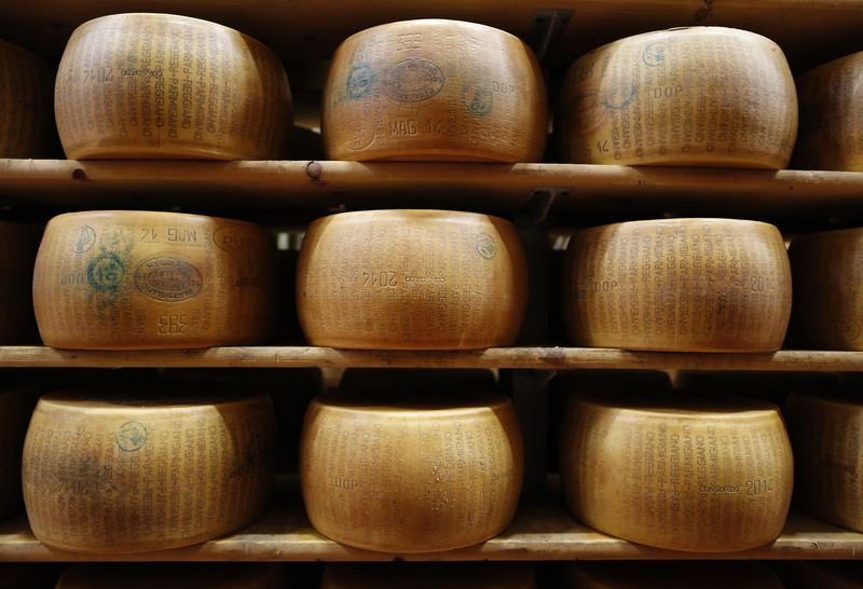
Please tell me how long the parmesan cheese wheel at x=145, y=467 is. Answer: It's about 16.9 inches long.
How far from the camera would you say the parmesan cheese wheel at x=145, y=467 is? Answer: Around 43.7 inches.
